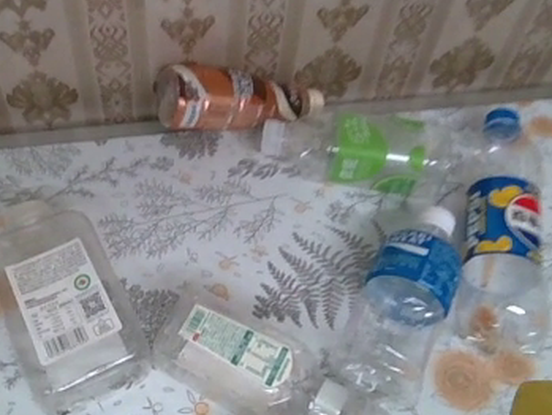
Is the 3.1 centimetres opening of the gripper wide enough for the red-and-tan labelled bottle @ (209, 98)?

No.

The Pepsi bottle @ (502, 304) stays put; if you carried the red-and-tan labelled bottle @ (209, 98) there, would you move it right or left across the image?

Right.

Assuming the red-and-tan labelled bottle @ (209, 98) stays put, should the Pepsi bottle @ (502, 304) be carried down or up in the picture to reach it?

Up.

